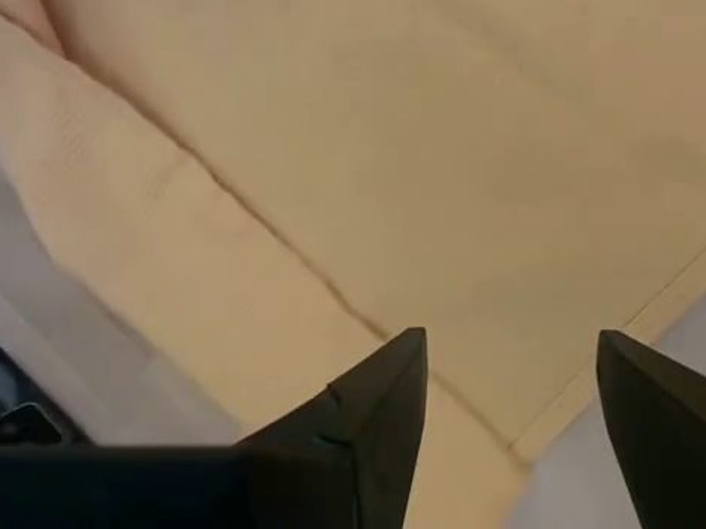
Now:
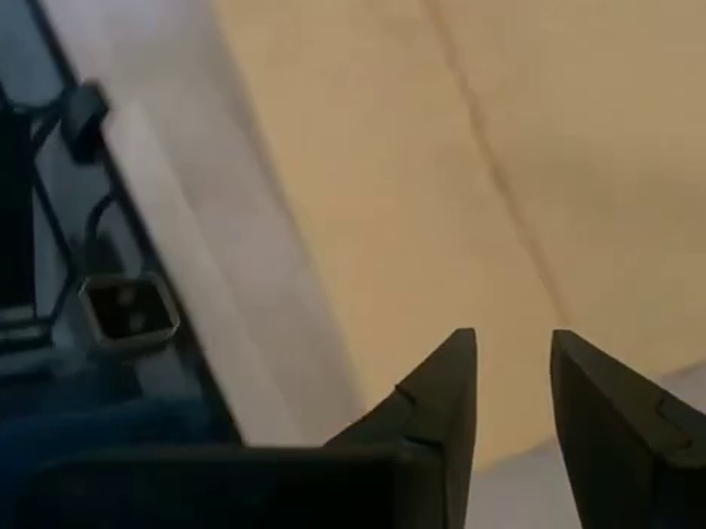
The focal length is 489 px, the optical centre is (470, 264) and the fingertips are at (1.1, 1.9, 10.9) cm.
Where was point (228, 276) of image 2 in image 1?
[95, 385]
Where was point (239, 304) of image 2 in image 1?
[111, 405]
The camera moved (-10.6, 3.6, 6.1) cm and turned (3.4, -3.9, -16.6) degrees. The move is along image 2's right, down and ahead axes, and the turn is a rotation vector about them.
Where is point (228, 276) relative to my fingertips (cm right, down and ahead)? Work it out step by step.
In image 1: (95, 385)
Lens distortion: small
Without the rotation = (95, 385) rotated by (-3.4, 3.9, 16.6) degrees = (120, 305)
Disparity in x = 120 − 228 = -108 px
Pixels from centre = 120 − 470 = -350 px
Depth = (focal length × move right − pixels from centre × move ahead) / disparity = (489 × (-10.6) − (-350) × 6.1) / (-108) = (-5183.4 − (-2135)) / (-108) = -3048.4 / (-108) = 28.2 cm
Right of the camera = (x − centre x) × depth / focal length = (228 − 470) × 28.2 / 489 = -14.0 cm
Down from the camera = (y − centre y) × depth / focal length = (276 − 264) × 28.2 / 489 = 0.7 cm
Offset = (right, down, depth) − fingertips = (-14.0, 0.7, 28.2) − (1.1, 1.9, 10.9) = (-15.1, -1.2, 17.3) cm
Would closing now pinch that exact spot? no
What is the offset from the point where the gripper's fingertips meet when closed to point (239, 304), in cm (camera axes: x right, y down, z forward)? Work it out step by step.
In image 1: (111, 405)
Lens distortion: small
Without the rotation = (111, 405) rotated by (-3.4, 3.9, 16.6) degrees = (128, 328)
Disparity in x = 128 − 239 = -111 px
Pixels from centre = 128 − 470 = -342 px
Depth = (focal length × move right − pixels from centre × move ahead) / disparity = (489 × (-10.6) − (-342) × 6.1) / (-111) = (-5183.4 − (-2086.2)) / (-111) = -3097.2 / (-111) = 27.9 cm
Right of the camera ≈ -13.3 cm
Down from the camera ≈ 2.3 cm
Offset = (right, down, depth) − fingertips = (-13.3, 2.3, 27.9) − (1.1, 1.9, 10.9) = (-14.4, 0.4, 17.0) cm
Would closing now pinch that exact spot? no
